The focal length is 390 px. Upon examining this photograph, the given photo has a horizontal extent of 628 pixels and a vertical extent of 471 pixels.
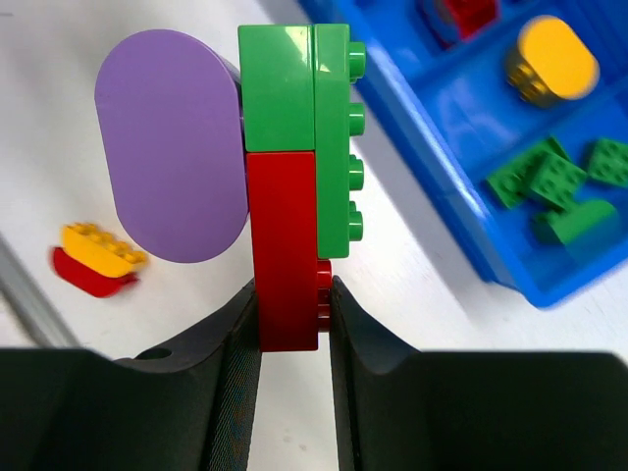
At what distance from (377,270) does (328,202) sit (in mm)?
225

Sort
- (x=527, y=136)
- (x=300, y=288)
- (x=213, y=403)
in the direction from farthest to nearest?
(x=527, y=136) > (x=300, y=288) > (x=213, y=403)

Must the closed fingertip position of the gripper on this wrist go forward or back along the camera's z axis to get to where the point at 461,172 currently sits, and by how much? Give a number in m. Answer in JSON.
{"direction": "forward", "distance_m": 0.087}

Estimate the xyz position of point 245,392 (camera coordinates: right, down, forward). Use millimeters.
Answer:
(-19, 41, 104)

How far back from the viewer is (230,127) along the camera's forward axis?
10.2 cm

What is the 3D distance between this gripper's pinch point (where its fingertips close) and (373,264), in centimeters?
18.5

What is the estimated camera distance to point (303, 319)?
12.0 centimetres

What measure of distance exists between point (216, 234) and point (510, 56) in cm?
29.7

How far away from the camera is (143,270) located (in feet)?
1.085

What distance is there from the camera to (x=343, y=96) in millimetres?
101

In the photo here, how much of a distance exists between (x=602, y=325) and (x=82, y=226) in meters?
0.442

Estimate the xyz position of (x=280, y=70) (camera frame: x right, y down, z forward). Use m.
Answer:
(-0.009, -0.044, 0.098)

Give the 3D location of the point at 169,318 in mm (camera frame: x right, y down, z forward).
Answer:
(-126, 67, 332)

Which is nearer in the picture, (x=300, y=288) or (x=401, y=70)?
(x=300, y=288)

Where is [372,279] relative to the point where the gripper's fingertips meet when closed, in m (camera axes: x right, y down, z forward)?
(0.055, 0.015, 0.177)

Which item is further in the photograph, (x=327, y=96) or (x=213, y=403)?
(x=327, y=96)

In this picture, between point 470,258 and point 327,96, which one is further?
point 470,258

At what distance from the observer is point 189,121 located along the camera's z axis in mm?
102

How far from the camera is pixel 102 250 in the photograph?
0.300m

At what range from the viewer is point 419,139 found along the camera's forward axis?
0.251 metres

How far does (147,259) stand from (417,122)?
0.801ft

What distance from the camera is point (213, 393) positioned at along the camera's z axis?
0.233ft

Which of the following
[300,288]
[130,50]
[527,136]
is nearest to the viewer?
[130,50]

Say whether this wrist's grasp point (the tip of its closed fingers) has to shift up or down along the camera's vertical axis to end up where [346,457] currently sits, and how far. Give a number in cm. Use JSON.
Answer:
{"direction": "down", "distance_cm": 3.1}

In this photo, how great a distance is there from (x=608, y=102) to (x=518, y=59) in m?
0.090

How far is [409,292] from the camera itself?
0.326m

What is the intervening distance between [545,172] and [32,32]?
17.02 inches
